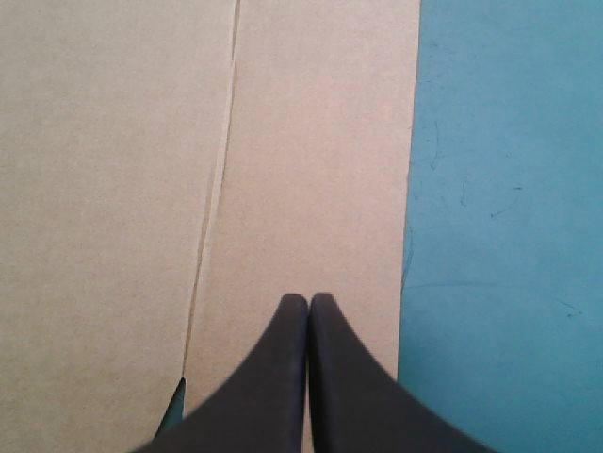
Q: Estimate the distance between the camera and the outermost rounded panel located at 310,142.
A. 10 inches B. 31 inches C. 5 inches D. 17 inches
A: A
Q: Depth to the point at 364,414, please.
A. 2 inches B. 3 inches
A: B
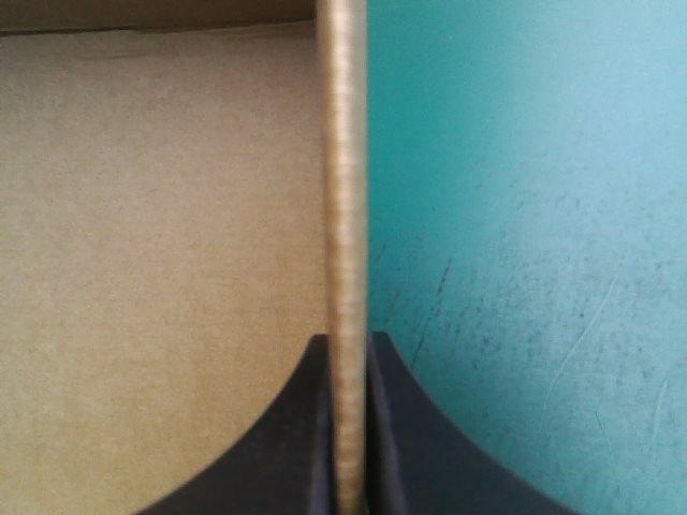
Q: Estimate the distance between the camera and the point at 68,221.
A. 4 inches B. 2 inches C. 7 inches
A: C
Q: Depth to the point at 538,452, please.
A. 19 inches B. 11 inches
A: B
